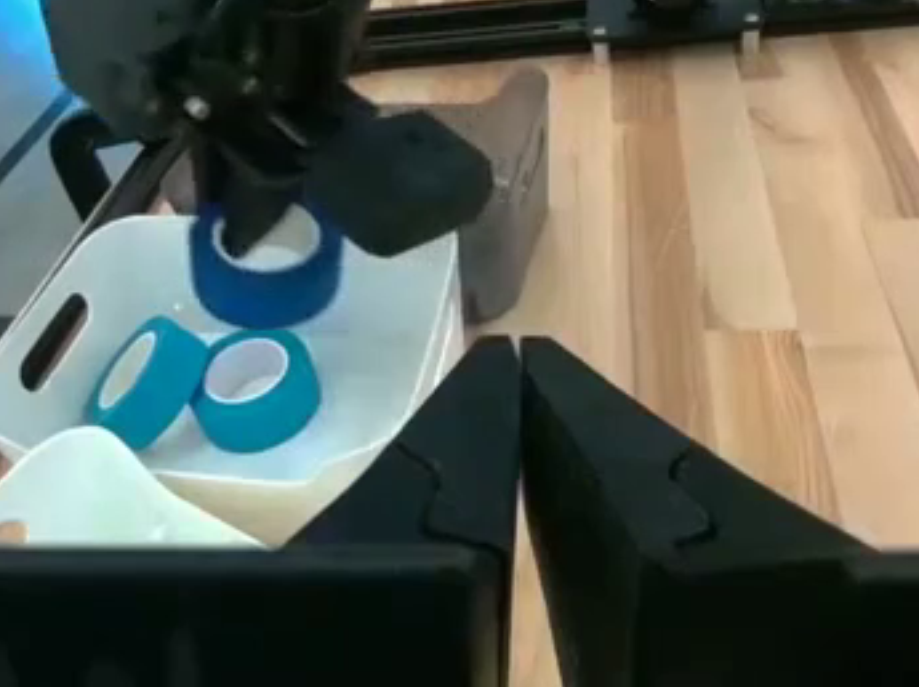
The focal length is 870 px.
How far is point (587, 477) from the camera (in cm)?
7.3
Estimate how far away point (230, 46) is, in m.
0.262
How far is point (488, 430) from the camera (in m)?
0.077
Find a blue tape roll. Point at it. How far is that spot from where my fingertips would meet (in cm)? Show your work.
Where the fingertips would meet: pixel (520, 373), depth ≈ 11.0 cm
Blue tape roll: pixel (259, 360), depth ≈ 42.0 cm
Forward = object depth - fingertip depth = 42.0 - 11.0 = 31.0 cm
Right of the fingertips ≈ -9.8 cm
Down from the fingertips ≈ 4.9 cm
Distance = sqrt(forward^2 + right^2 + down^2) = sqrt(31.0^2 + (-9.8)^2 + 4.9^2) = 32.9 cm
